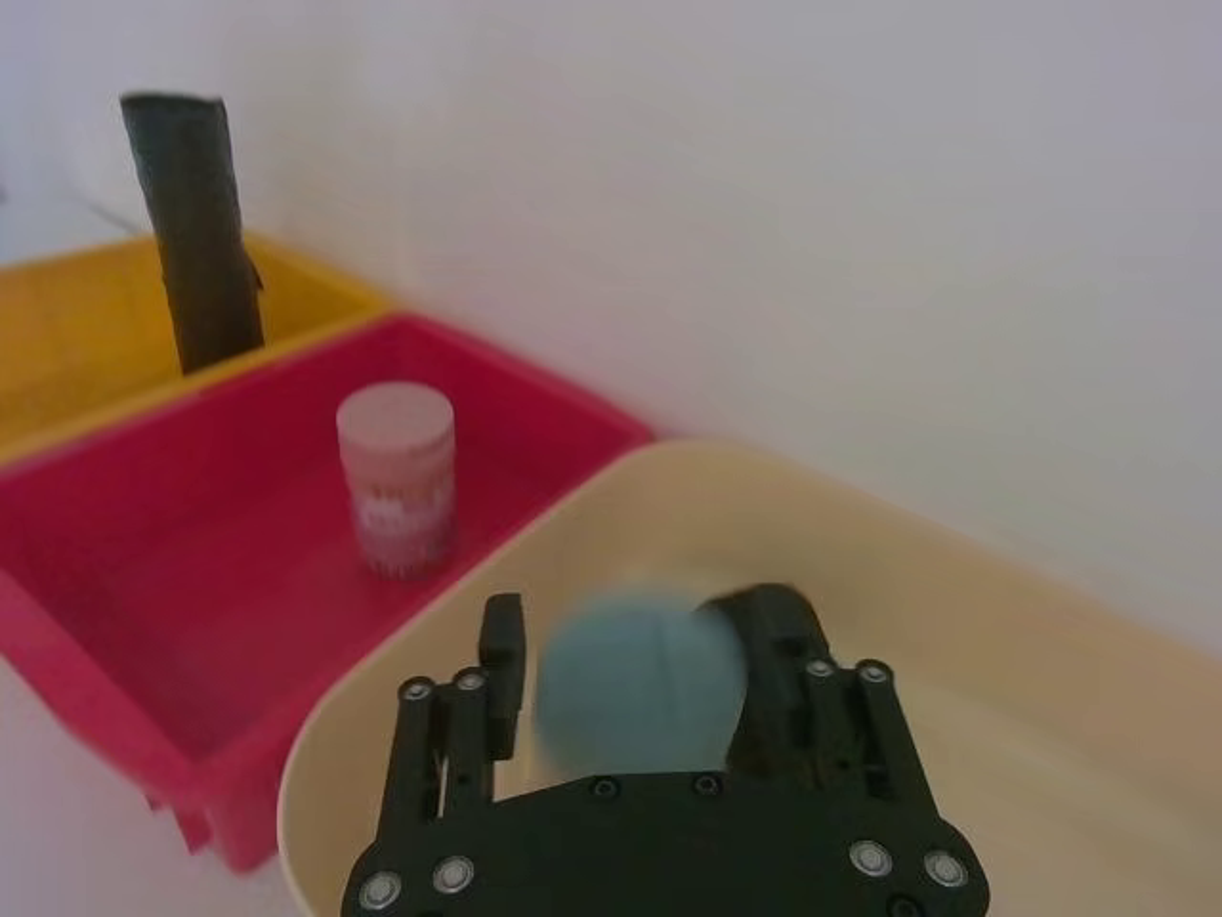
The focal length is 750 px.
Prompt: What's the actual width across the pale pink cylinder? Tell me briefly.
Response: 4.4 cm or so.

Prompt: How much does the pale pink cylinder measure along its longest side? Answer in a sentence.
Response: My estimate is 8.8 cm.

